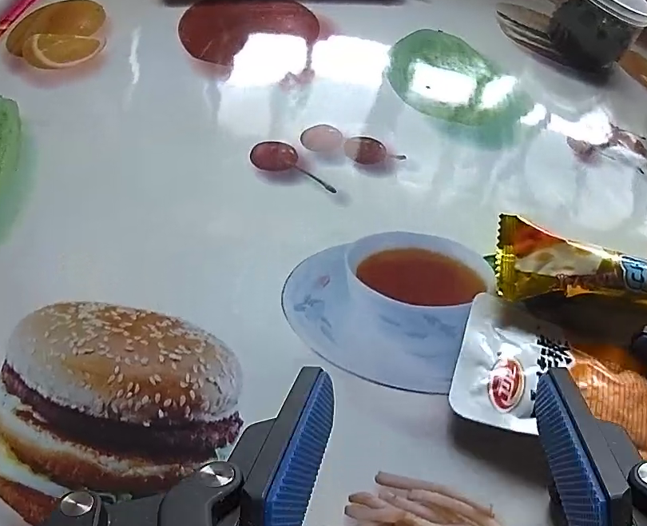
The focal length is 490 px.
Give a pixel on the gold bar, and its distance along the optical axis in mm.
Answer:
(618, 274), 174 mm

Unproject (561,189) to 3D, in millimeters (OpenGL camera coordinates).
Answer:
(121, 38, -229)

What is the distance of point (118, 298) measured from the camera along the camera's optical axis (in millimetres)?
166

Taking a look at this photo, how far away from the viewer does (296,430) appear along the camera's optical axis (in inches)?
3.80

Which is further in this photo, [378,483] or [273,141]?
[273,141]

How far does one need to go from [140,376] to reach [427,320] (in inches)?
4.12

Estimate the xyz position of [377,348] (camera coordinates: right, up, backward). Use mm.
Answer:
(18, -30, -170)

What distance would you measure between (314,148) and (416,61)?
0.326 ft

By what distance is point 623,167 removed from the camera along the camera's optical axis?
248 millimetres

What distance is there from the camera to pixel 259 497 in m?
0.08

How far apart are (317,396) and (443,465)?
68 mm

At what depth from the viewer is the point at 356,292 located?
0.595 ft

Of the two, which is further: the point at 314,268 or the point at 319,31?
the point at 319,31

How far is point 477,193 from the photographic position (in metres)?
0.22

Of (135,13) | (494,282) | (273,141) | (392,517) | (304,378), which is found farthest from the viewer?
(135,13)

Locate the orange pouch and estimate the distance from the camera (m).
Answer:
[634, 414], 0.157 m

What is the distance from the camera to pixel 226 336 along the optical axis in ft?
0.54

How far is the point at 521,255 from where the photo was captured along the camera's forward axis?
7.11 inches
